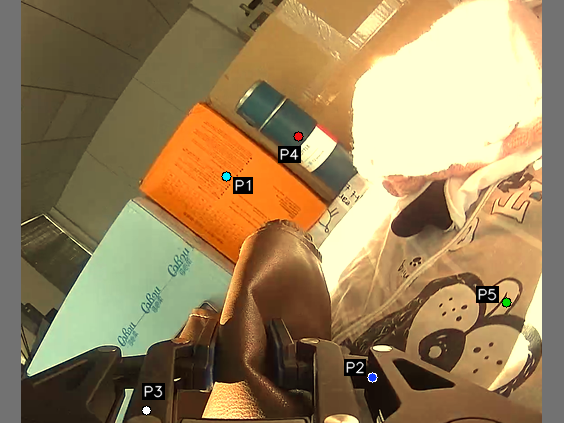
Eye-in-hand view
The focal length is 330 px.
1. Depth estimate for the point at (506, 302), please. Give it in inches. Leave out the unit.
6.3
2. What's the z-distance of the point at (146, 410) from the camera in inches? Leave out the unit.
2.2
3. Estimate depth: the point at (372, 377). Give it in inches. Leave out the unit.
3.0
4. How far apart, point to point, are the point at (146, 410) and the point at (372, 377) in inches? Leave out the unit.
2.2
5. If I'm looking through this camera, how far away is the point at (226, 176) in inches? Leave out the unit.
22.4
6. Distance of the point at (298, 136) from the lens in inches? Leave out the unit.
18.4
